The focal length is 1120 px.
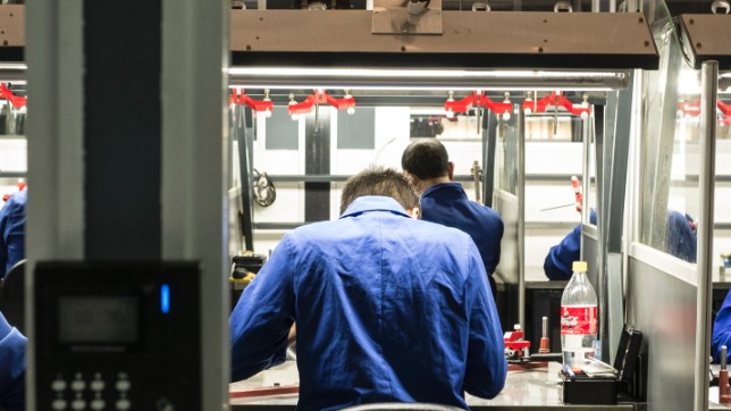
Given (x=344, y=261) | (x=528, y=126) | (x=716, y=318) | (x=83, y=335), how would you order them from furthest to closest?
1. (x=528, y=126)
2. (x=716, y=318)
3. (x=344, y=261)
4. (x=83, y=335)

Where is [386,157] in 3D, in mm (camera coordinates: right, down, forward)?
(110, -250, 5819)

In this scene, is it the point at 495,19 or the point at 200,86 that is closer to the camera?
the point at 200,86

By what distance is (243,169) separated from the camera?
18.5ft

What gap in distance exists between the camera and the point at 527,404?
2.72 meters

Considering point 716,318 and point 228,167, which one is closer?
point 228,167

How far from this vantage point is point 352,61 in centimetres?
281

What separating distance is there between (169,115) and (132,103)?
40mm

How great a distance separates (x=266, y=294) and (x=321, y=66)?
653 mm

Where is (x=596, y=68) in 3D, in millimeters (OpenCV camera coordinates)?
(594, -352, 2878)

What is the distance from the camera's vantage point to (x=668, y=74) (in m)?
2.99

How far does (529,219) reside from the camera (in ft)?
19.7

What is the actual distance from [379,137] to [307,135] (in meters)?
0.38

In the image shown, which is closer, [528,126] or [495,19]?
[495,19]

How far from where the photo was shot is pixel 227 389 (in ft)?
3.80

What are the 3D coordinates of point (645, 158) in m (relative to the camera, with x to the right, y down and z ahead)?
(0.80, -0.14, 3.20)

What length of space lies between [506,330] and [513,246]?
1.88ft

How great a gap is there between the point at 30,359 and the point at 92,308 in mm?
76

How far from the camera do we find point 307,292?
2.47 metres

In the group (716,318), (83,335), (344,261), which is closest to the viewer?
(83,335)

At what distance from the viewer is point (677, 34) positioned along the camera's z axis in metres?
2.85

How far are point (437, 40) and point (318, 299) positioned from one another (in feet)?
2.49

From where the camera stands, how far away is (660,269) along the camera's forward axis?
2.99m
